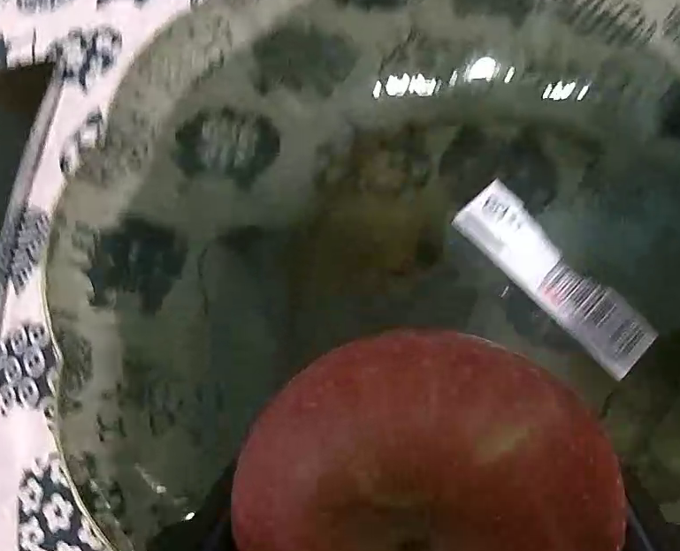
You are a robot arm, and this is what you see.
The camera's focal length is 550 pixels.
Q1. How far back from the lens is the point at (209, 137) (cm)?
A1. 18.9 cm

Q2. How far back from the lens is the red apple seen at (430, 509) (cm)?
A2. 7.3 cm

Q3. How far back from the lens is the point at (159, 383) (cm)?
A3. 16.3 cm

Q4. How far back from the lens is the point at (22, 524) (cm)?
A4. 14.2 cm

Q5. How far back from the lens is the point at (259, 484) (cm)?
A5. 8.2 cm

